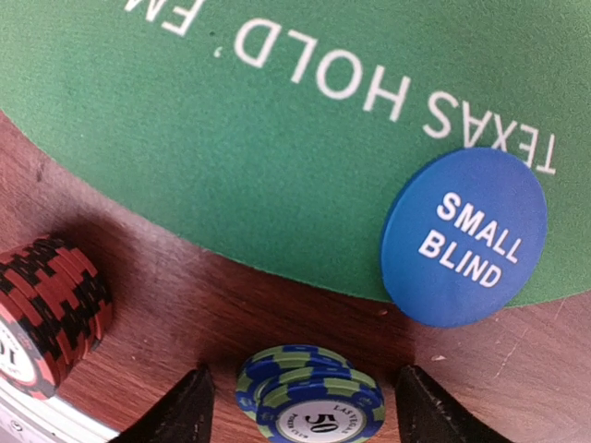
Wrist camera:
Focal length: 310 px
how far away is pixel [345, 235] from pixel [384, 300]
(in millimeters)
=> About 22 millimetres apart.
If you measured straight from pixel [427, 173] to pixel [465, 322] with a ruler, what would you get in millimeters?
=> 45 millimetres or so.
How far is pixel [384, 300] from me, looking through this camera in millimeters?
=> Looks like 78 millimetres.
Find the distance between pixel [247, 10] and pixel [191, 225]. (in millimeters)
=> Estimated: 50 millimetres.
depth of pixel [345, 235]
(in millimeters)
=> 72 millimetres from the camera.
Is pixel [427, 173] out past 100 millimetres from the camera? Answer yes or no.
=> no
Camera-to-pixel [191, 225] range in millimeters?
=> It's roughly 71 millimetres from the lens.
